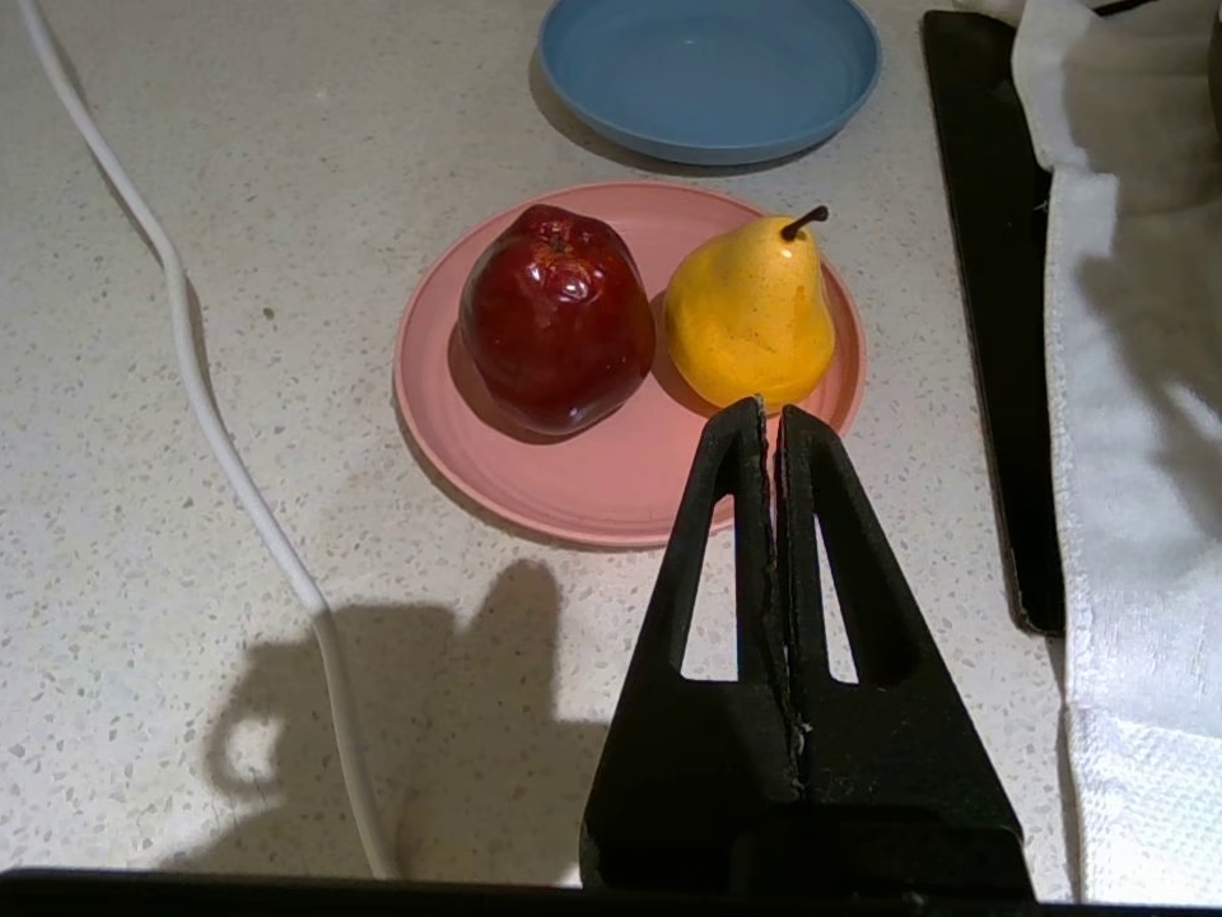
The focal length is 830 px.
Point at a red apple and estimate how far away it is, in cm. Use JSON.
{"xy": [555, 322], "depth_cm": 28.6}
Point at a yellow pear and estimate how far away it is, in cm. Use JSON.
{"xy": [747, 310], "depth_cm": 32.1}
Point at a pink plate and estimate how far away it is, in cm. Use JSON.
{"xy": [589, 488], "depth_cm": 33.4}
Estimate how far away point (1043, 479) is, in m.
0.331
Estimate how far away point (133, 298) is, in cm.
38.2
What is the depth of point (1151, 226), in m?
0.408
